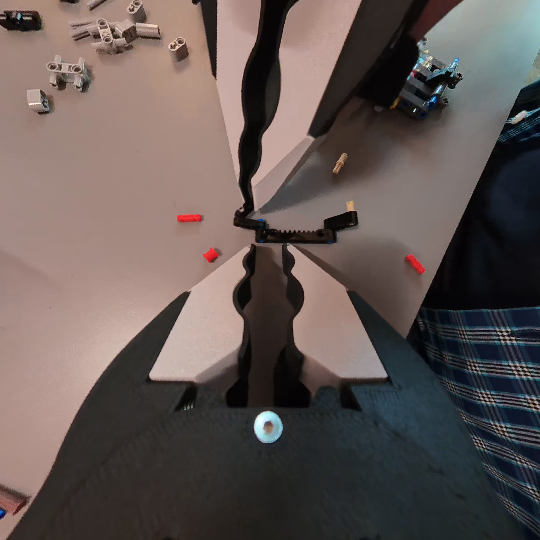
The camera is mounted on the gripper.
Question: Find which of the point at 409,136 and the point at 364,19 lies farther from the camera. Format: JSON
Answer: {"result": "point at 409,136"}

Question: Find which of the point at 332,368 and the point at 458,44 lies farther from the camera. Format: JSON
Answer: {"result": "point at 458,44"}

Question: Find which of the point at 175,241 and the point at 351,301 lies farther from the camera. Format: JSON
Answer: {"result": "point at 175,241"}

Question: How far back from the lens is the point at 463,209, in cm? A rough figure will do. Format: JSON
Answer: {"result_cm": 17}

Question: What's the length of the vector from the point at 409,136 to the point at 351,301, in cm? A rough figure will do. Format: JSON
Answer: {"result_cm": 17}

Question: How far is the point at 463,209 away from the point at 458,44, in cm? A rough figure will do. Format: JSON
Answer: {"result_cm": 16}

